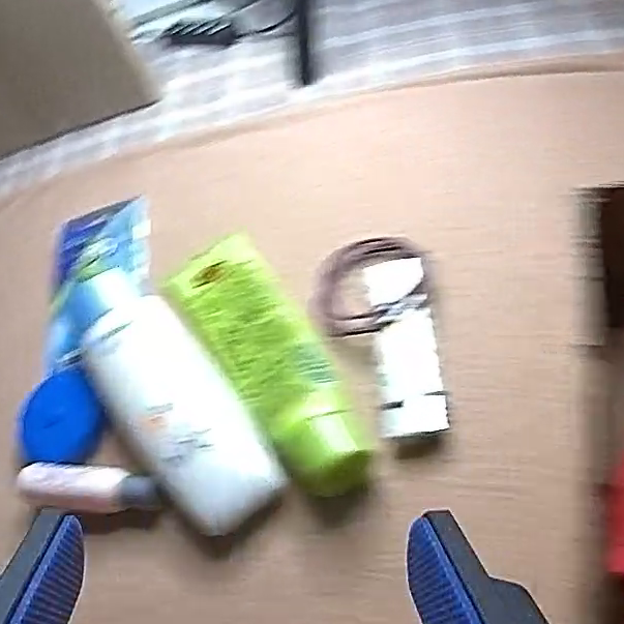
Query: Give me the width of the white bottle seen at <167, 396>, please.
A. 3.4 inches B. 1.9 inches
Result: B.
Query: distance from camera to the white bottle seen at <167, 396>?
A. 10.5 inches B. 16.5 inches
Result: A.
